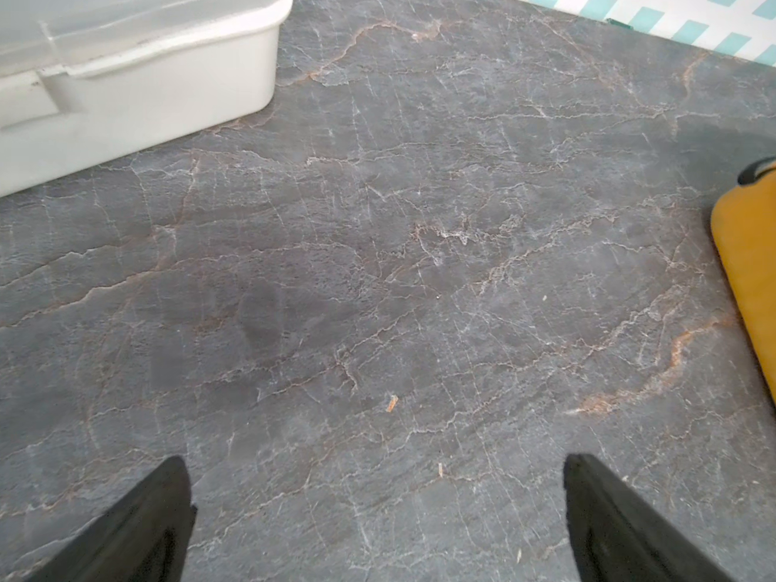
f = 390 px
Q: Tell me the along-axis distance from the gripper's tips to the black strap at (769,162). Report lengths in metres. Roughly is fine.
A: 0.20 m in the pointing direction.
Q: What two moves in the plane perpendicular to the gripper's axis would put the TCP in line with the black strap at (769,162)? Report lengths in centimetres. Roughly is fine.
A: Move 27 cm right and 2 cm up.
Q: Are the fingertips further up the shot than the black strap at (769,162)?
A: No.
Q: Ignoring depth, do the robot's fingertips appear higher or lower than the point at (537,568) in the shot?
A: The robot's fingertips are higher in the shot.
